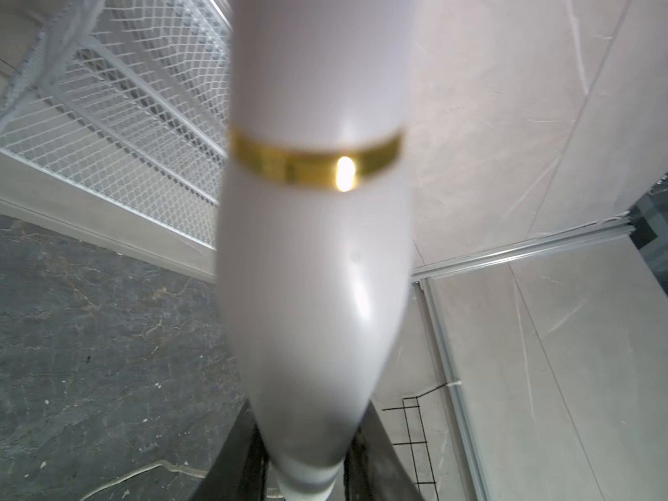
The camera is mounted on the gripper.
true distance point (87,256) to point (449,62): 57.7 centimetres.
true distance point (455,327) to point (6,383): 88.0 centimetres.
true distance point (585,271) to point (490,238): 23.5 centimetres.
point (585,271) range from camera: 73.7 centimetres.
more distant of point (490,238) / point (449,62): Point (490,238).
point (6,383) distance from lens: 31.8 centimetres.
point (455,327) depth value: 80.2 centimetres.
